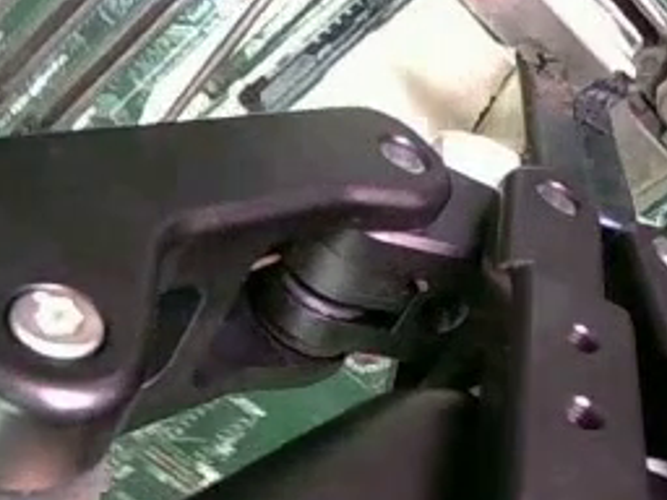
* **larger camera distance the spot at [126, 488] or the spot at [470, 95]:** The spot at [126, 488]
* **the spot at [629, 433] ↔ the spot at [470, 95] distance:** 9.5 centimeters
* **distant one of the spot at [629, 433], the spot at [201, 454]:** The spot at [201, 454]
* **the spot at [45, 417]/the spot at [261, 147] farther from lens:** The spot at [261, 147]
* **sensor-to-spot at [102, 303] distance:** 7.7 centimeters
